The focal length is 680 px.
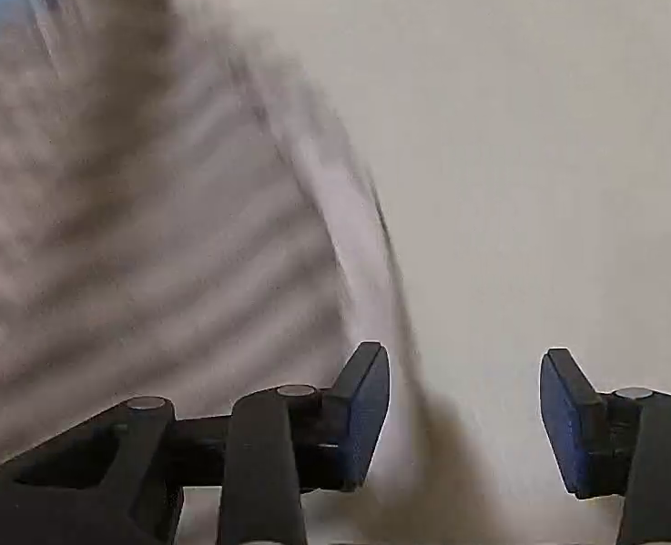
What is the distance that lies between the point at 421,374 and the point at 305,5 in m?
0.18

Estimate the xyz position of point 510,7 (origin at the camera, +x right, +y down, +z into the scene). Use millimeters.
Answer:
(75, -118, 279)

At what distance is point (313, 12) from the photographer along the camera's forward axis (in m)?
0.30

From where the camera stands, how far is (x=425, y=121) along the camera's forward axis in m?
0.26

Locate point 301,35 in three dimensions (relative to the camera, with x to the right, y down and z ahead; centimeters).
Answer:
(-1.7, -10.6, 29.5)

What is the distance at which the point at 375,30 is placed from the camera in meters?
0.29

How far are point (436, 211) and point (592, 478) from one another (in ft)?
0.54

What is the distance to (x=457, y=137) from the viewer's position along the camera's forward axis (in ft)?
0.84

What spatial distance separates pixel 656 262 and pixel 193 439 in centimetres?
18.6

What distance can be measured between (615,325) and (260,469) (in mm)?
170

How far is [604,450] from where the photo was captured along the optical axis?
8.7 cm

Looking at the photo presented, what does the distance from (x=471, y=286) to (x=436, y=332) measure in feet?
0.07

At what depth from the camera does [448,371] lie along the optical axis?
0.22 m

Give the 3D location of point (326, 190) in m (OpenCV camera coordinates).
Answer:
(-0.004, -0.030, 0.251)

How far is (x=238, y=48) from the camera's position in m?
0.29

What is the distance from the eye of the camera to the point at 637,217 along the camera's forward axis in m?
0.23

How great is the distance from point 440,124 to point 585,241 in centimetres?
7.4

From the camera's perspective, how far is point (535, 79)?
0.855ft
